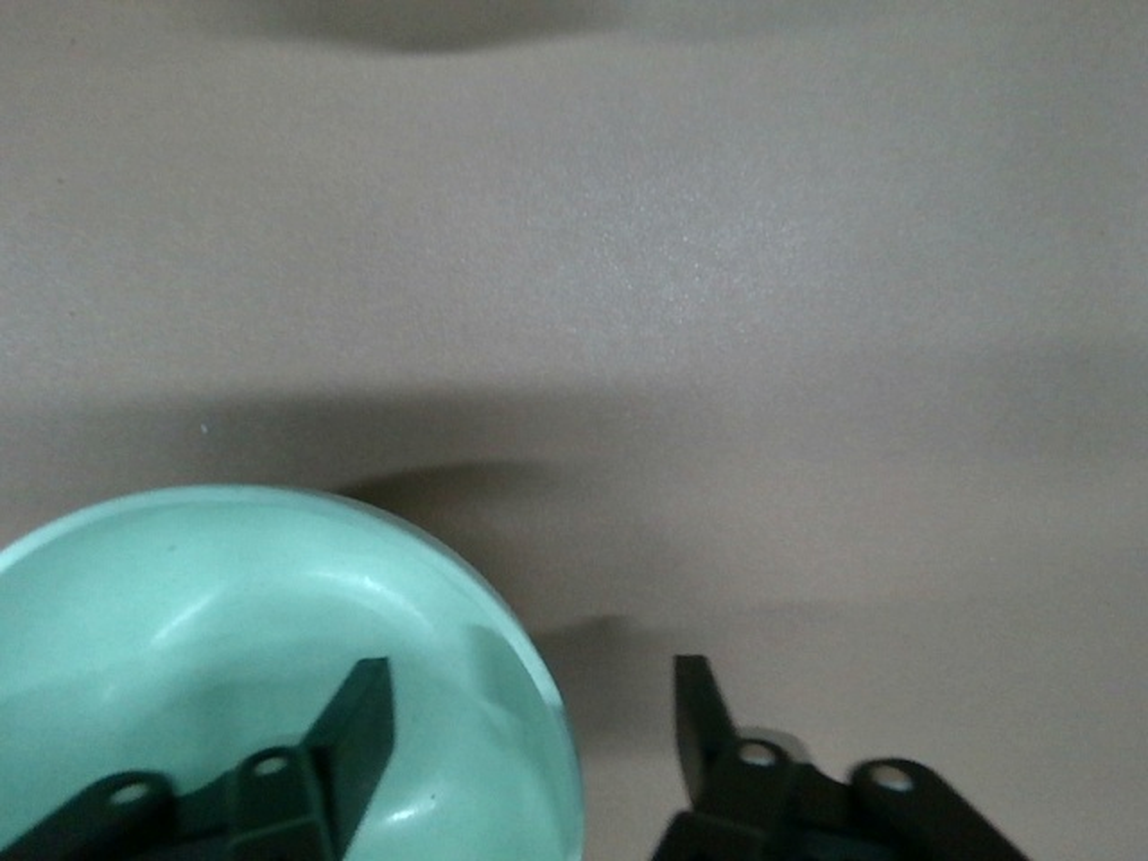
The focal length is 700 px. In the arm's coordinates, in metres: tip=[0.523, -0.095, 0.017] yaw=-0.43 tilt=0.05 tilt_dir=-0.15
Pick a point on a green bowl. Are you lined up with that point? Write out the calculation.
Green bowl: at (216, 664)
Going straight down, the gripper lands at: (532, 686)
Gap right in the image ≈ -0.077 m
Gap up in the image ≈ 0.004 m
Image right, in the arm's axes = (cos(yaw), sin(yaw)) = (cos(-0.43), sin(-0.43)) = (0.909, -0.417)
Image up, in the arm's axes = (-sin(yaw), cos(yaw)) = (0.417, 0.909)
Move = gap right · image right + gap up · image up = -0.077 · (0.909, -0.417) + 0.004 · (0.417, 0.909) = (-0.068, 0.036) m
Goal = tip + move = (0.523, -0.095) + (-0.068, 0.036) = (0.455, -0.059) m
Distance to move = √((-0.068)² + 0.036²) = 0.077 m
Lined up (within 0.02 m)? 0.077 ≥ 0.02, so no
